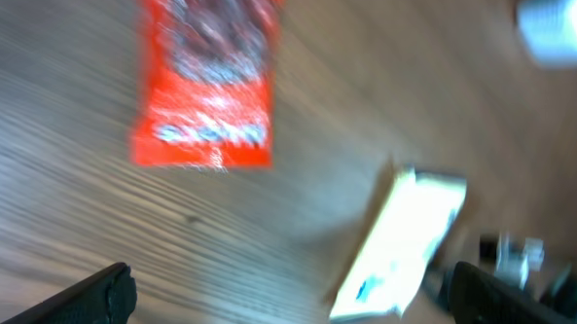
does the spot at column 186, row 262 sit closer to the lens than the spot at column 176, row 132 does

No.

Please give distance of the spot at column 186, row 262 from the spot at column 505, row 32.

About 17.3 inches.

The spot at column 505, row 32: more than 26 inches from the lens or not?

No.

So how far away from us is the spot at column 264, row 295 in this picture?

About 14.4 inches.

